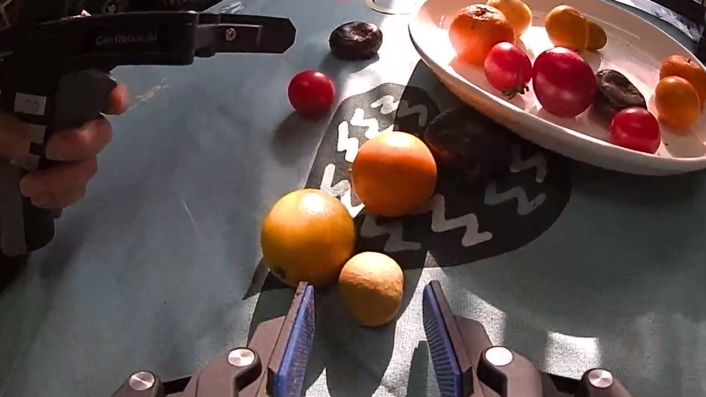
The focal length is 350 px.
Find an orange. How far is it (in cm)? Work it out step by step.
Location: (393, 170)
Opposite edges: (351, 173), (437, 173)
Size in pixels = 437 − 351 = 86 px
Real size ≈ 3.7 cm
Depth = focal length × real size / size in pixels = 350 × 3.7 / 86 = 15.1 cm
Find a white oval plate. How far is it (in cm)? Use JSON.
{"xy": [637, 48], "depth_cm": 22.5}
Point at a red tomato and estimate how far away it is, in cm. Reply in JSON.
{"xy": [565, 84], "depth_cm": 15.8}
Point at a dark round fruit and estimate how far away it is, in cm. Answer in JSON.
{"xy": [355, 40], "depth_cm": 24.7}
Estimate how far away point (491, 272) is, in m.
0.140
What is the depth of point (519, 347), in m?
0.117
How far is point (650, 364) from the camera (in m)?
0.096
